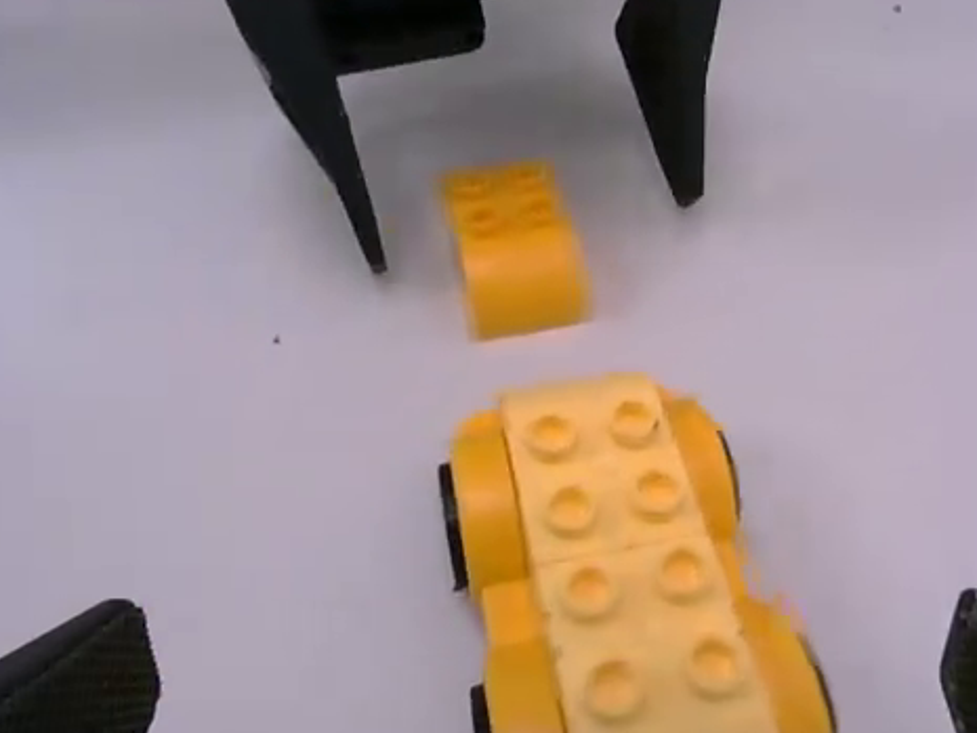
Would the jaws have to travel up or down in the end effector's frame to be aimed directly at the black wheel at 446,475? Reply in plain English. Shift down.
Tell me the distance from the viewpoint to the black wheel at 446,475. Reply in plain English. It's roughly 17.0 centimetres from the lens.
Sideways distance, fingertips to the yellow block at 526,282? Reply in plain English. Close to 0.5 centimetres to the left.
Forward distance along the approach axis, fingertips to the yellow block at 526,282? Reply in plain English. Something like 13.7 centimetres.
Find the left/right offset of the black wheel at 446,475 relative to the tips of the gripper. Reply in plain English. Approximately 2.0 centimetres to the left.
